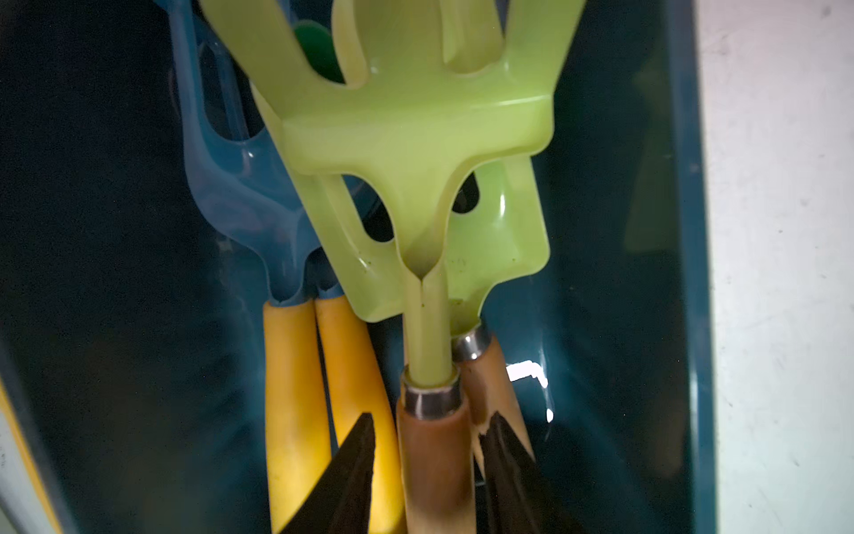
Give a pixel on the lime-green plastic hand rake, and its distance along the optical axis in metres.
(416, 139), 0.08 meters
